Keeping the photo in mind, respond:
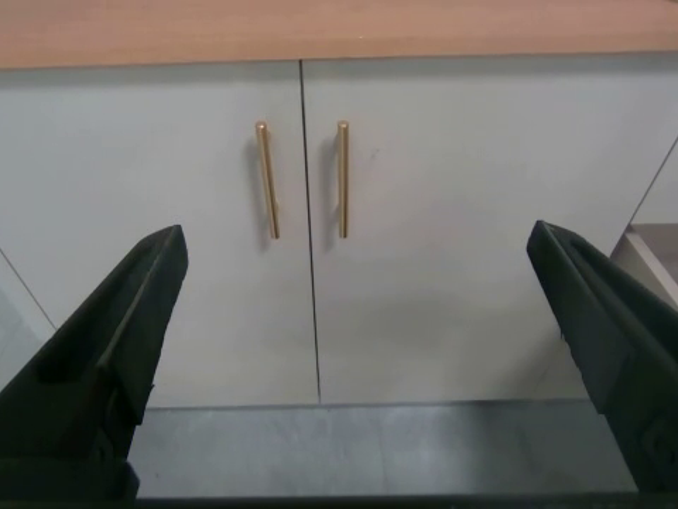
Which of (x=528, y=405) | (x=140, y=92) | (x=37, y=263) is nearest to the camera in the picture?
(x=140, y=92)

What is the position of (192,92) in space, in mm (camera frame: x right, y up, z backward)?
(-131, 145, -407)

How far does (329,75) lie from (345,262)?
246mm

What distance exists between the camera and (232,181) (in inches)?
18.96

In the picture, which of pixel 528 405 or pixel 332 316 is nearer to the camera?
pixel 332 316

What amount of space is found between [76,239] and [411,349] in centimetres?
49.9

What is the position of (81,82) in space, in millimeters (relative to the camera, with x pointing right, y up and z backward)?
(-227, 151, -397)

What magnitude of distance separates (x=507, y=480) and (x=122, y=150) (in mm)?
843

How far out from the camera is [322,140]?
17.70 inches

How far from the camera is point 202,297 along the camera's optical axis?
0.617 meters

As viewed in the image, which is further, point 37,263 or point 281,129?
point 37,263

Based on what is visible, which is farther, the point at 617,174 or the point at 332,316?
the point at 332,316

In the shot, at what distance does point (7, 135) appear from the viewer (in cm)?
43.2

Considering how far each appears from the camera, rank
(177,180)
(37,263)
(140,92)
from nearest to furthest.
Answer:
(140,92) < (177,180) < (37,263)

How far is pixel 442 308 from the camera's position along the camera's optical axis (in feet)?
2.175

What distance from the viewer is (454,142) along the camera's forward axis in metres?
0.462

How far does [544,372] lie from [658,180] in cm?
40.2

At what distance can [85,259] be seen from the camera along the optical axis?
21.96 inches

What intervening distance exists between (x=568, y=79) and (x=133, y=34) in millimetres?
377

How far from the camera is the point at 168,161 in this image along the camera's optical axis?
18.08 inches

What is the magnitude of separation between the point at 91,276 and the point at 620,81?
0.624 m

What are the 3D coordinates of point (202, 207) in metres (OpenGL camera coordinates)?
(-0.151, 0.053, -0.505)

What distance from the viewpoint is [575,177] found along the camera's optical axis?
50.5 centimetres
